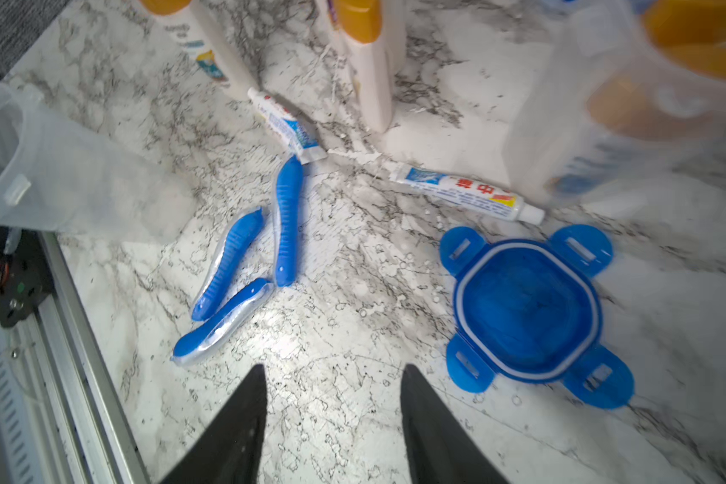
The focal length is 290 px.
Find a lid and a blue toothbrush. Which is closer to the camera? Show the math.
Lid: at (352, 11), depth: about 14.3 cm
Blue toothbrush: at (242, 233), depth: about 25.3 cm
Compare the depths: 14.3 < 25.3
Closer: lid
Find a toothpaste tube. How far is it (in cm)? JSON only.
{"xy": [466, 192], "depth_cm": 20.7}
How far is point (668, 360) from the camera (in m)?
0.17
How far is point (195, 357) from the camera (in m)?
0.24
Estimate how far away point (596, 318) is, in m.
0.18
